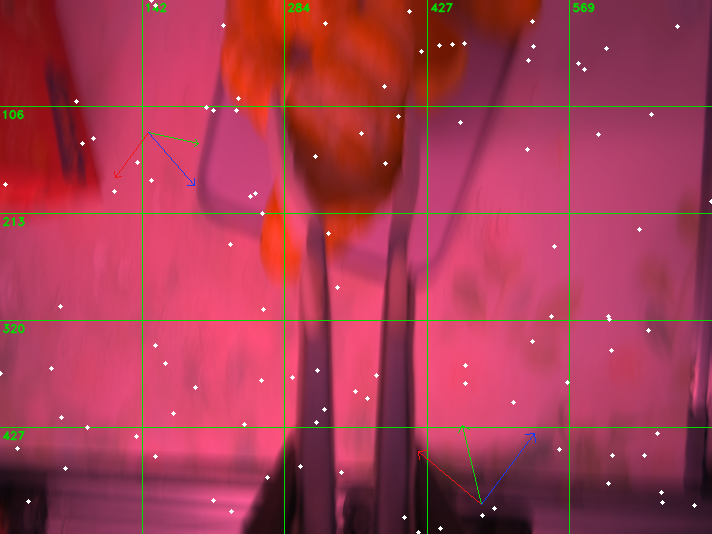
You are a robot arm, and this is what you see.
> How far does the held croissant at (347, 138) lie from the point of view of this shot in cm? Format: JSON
{"result_cm": 14}
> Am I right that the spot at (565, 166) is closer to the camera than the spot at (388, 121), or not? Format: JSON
{"result": false}
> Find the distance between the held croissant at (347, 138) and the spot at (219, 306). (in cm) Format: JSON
{"result_cm": 27}
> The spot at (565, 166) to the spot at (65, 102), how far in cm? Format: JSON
{"result_cm": 51}
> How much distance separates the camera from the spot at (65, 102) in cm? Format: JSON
{"result_cm": 32}
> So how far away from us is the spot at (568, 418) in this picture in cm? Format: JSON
{"result_cm": 31}
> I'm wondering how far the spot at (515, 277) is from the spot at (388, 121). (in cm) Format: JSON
{"result_cm": 23}
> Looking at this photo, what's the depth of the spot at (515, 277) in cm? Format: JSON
{"result_cm": 30}
